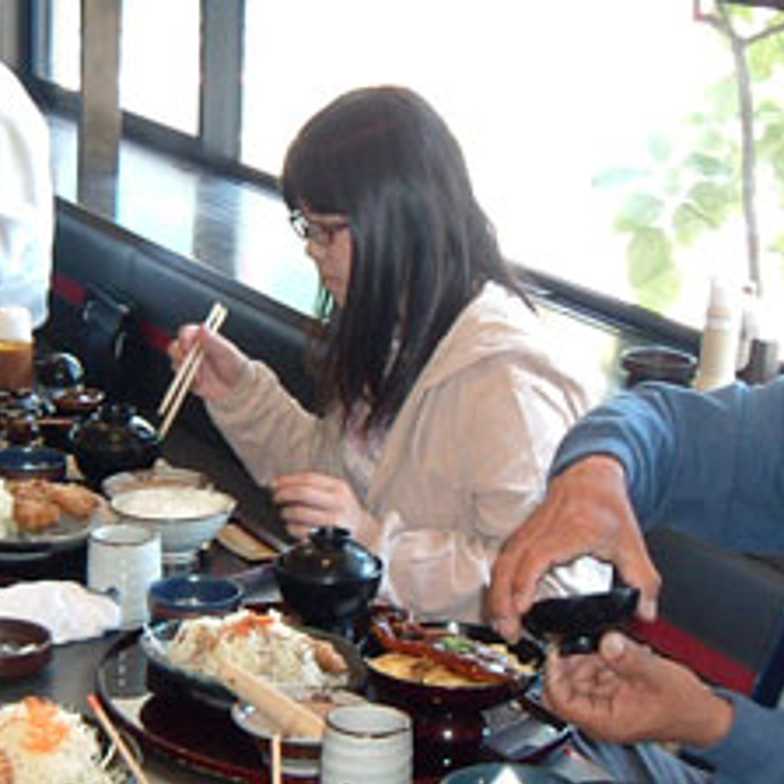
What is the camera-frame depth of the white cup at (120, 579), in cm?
255.9
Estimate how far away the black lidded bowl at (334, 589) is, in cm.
242.2
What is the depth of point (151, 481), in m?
3.059
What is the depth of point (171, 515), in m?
2.869
